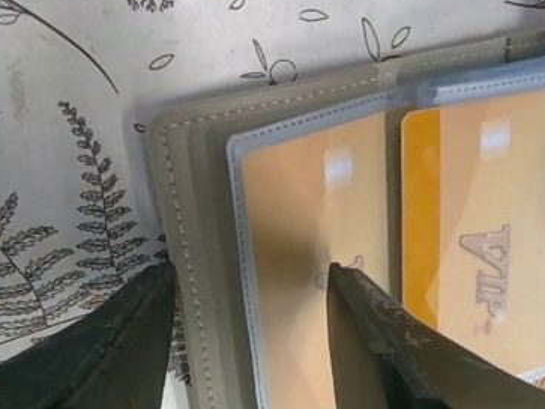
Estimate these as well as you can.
Q1. Who's farther from the camera here, the surface at 491,408 or the surface at 213,11?
A1. surface at 213,11

Q2. Kindly provide the distance between the surface at 216,373 and the surface at 368,221. Give it in cm. Number only.
A2. 5.3

Q3. Measure how far the surface at 152,98 and the surface at 213,11 are from each other. Give it in cm. Number only.
A3. 2.3

Q4. Report the depth value at the surface at 152,98. Give it in cm. Number only.
A4. 13.9

Q5. Please estimate how far the surface at 328,161 lies from the surface at 440,118. Give it in cm. Number only.
A5. 3.1

Q6. how far away is the surface at 368,221 from the camera in this shot
Give it in cm. Number only.
A6. 16.1

